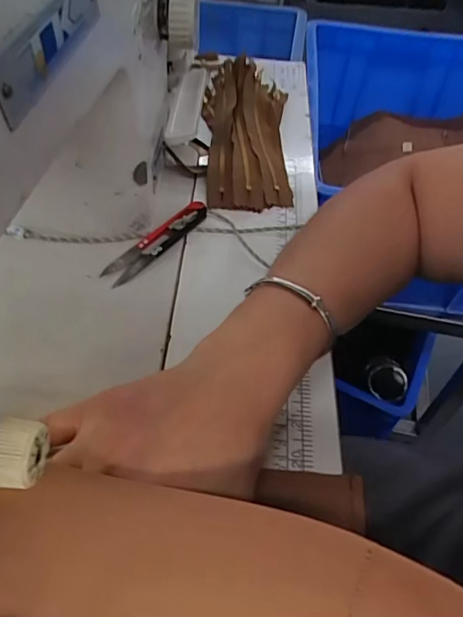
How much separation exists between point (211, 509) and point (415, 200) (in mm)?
245

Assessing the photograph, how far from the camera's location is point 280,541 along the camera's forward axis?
20.3 centimetres

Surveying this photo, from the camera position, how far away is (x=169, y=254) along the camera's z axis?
375mm

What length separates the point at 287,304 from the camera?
280 millimetres

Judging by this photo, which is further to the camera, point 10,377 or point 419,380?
point 419,380

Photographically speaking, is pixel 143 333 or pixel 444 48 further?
pixel 444 48

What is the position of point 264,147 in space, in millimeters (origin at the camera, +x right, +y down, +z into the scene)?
(31, -153, 464)

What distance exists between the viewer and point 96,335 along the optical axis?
332mm

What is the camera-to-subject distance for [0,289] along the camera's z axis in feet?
1.144

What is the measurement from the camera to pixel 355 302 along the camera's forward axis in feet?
1.014

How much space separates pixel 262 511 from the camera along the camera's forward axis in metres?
0.203

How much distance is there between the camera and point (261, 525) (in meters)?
0.203

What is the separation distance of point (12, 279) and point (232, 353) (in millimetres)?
195

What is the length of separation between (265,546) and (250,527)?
0.010 metres

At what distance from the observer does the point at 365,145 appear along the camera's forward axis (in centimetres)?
81.9

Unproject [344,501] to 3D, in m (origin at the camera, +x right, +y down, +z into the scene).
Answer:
(0.062, 0.106, 0.268)

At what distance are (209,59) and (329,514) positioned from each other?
1.709 ft

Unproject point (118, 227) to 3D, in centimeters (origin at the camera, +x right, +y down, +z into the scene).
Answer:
(-8.8, -6.3, 38.1)

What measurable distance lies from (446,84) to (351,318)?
30.21 inches

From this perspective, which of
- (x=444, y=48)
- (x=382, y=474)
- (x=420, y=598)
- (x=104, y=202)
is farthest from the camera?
(x=444, y=48)

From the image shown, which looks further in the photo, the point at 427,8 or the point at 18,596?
the point at 427,8

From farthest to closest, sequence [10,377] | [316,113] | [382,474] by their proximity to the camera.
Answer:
1. [316,113]
2. [382,474]
3. [10,377]

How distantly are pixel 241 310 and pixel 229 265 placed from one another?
100mm
